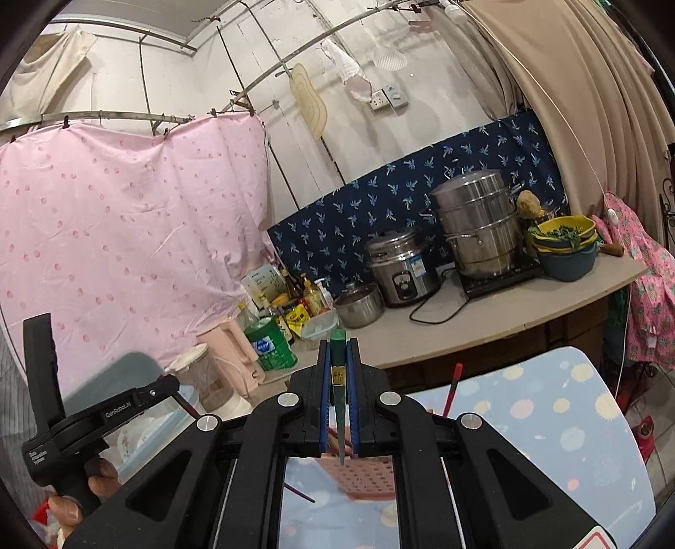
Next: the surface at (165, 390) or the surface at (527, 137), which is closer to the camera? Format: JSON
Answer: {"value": "surface at (165, 390)"}
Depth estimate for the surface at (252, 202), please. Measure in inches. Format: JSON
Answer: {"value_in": 47}
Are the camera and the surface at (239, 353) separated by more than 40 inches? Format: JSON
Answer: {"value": false}
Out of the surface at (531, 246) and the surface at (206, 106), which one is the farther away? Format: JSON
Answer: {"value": "surface at (206, 106)"}
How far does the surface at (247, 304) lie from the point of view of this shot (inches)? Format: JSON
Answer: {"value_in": 45}
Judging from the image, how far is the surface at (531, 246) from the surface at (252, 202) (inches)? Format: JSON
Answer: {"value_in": 49}
